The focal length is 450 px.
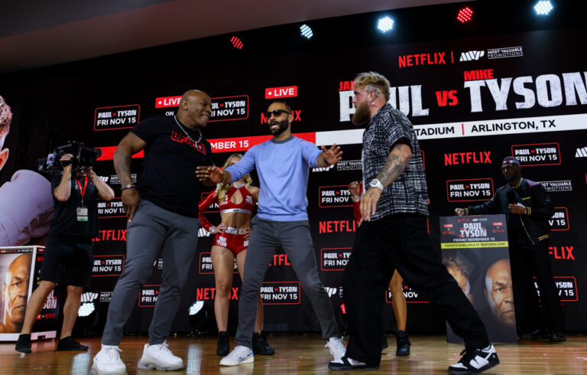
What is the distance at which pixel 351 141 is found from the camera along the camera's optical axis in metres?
5.73

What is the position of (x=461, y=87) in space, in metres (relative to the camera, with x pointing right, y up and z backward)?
(2.11, 1.26, -5.66)

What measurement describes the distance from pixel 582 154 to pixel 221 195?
164 inches

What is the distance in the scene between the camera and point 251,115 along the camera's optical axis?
6082mm

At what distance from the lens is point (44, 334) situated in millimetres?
5188

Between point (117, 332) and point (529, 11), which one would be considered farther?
point (529, 11)

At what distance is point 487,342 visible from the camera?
2.30m

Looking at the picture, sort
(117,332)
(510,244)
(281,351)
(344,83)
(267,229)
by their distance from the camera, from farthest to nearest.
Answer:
1. (344,83)
2. (510,244)
3. (281,351)
4. (267,229)
5. (117,332)

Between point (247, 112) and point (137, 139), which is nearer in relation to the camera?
point (137, 139)

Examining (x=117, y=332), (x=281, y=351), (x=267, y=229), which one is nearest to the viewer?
(x=117, y=332)

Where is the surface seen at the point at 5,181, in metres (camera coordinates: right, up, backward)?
(-4.18, 0.08, -6.53)

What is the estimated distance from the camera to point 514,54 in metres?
5.64

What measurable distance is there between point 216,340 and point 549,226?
381 cm

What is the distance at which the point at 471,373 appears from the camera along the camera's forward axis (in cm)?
226

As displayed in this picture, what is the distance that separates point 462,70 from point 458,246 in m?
2.51

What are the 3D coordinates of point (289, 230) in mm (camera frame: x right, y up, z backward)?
(-29, -294, -3059)

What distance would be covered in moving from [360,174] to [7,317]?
4.36 m

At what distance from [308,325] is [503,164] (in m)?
2.89

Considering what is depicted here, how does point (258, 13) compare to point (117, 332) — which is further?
point (258, 13)

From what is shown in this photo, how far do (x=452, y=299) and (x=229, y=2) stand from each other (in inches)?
192

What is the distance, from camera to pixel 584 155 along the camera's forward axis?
205 inches

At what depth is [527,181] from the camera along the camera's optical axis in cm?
493

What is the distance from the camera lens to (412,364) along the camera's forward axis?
111 inches
